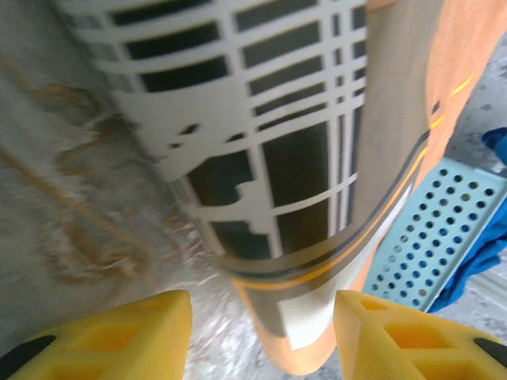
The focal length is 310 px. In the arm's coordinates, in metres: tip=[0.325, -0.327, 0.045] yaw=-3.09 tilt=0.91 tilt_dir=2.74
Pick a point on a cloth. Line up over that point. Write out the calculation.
Cloth: pixel (481, 257)
Going straight down, the gripper lands at: (201, 256)
Gap right in the picture: about 0.294 m
Gap up in the picture: about -0.232 m
Picture right, in the arm's axes = (cos(yaw), sin(yaw)) = (cos(-3.09), sin(-3.09)) = (-0.999, -0.052)
Picture up, in the arm's axes = (-sin(yaw), cos(yaw)) = (0.052, -0.999)
Move = gap right * picture right + gap up * picture up = 0.294 * (-0.999, -0.052) + (-0.232) * (0.052, -0.999) = (-0.306, 0.216) m
Target = tip + move = (0.325, -0.327) + (-0.306, 0.216) = (0.019, -0.111) m
Distance to move = sqrt((-0.306)^2 + 0.216^2) = 0.375 m
Lined up before moving (within 0.02 m)? 0.375 >= 0.02, so no
